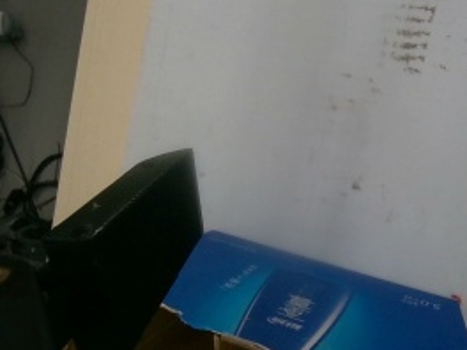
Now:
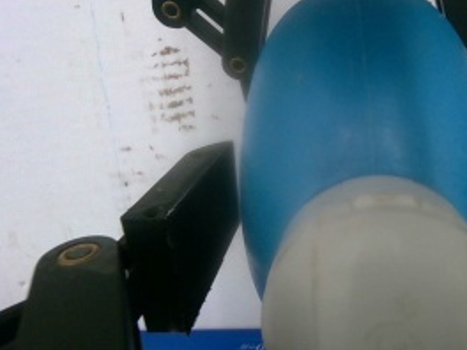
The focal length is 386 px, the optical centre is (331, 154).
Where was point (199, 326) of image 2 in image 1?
[353, 266]
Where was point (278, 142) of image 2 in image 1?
moved
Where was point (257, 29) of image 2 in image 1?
moved
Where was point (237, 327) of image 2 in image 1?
[392, 280]
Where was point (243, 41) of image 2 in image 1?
moved
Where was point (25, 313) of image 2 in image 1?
on the gripper
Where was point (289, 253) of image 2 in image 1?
out of view
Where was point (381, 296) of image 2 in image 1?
out of view
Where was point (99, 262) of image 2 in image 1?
on the gripper
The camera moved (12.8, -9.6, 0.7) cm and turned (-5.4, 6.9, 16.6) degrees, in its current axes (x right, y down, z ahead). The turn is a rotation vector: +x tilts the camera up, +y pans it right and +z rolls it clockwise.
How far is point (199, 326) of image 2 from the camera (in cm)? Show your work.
Match in image 1: (353, 266)
Lens distortion: small
With the camera's turn undone = (353, 266) rotated by (5.4, -6.9, -16.6) degrees = (332, 224)
Disparity in x = 332 - 199 = 133 px
Pixels from centre = 332 - 331 = 1 px
Depth = (focal length * move right - pixels from centre * move ahead) / disparity = (386 * 12.8 - 1 * 0.7) / 133 = (4940.8 - 0.7) / 133 = 4940.1 / 133 = 37.1 cm
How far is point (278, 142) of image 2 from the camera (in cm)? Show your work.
Match in image 1: it moved, so can't triangulate
Depth by eye ≈ 7.4 cm
